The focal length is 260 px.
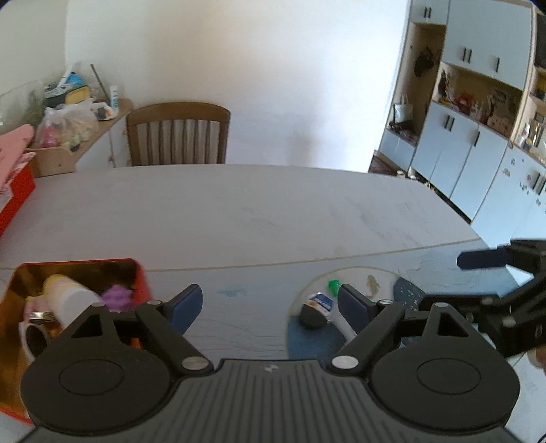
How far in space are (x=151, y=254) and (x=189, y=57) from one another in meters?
0.946

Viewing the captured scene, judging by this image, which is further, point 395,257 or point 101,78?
point 101,78

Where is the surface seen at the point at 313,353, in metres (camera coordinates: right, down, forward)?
(0.046, 0.136, 0.248)

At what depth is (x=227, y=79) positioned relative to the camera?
0.972 meters

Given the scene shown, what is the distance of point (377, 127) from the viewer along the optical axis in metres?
1.274

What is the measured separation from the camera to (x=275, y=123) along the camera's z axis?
1.158 meters

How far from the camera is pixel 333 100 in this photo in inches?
44.57

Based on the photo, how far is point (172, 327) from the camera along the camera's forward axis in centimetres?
8.0

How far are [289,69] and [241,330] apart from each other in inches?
43.76

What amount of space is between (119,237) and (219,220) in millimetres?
165

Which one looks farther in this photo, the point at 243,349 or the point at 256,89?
the point at 256,89

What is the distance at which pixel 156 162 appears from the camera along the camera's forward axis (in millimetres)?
1063

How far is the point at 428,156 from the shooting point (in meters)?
2.174

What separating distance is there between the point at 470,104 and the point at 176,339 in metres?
2.920

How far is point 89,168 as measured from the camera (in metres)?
0.578

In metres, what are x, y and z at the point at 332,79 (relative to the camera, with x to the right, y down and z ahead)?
(0.301, -0.714, 1.058)

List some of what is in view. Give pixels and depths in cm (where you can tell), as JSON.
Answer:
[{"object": "mug", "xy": [34, 337]}, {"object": "red box", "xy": [142, 279], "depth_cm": 22.5}, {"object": "white bottle", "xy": [73, 300], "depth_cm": 16.0}]

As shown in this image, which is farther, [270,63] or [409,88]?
[409,88]
